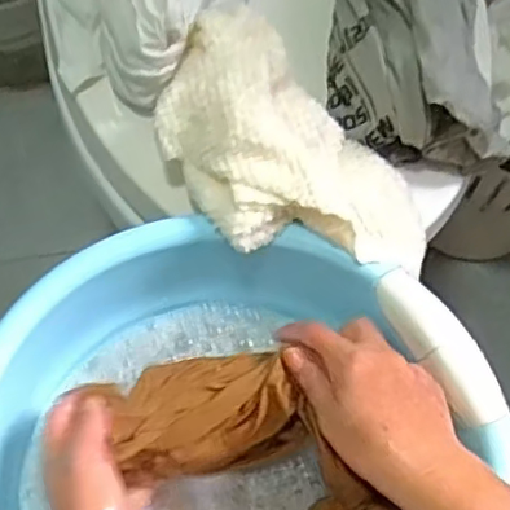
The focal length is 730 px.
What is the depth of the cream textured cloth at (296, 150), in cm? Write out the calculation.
Edge pixels: (198, 19), (418, 276)
Real size ≈ 22.7 cm
Size in the image = √((418 - 198)² + (276 - 19)²) = 338 px
Depth = focal length · real size / size in the image = 730 · 22.7 / 338 = 49.0 cm
